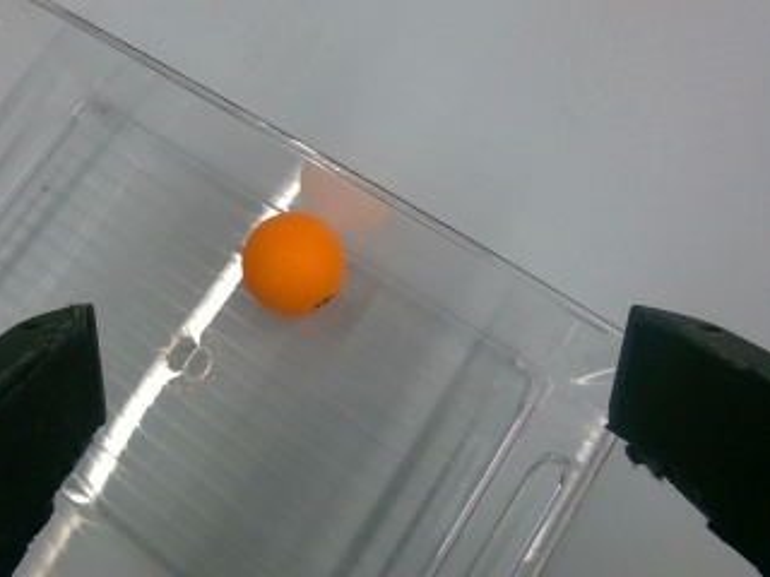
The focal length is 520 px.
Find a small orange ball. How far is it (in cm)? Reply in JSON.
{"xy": [294, 260], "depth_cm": 19.0}
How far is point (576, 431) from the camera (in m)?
0.21
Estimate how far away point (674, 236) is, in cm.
21.8
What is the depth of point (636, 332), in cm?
8.4
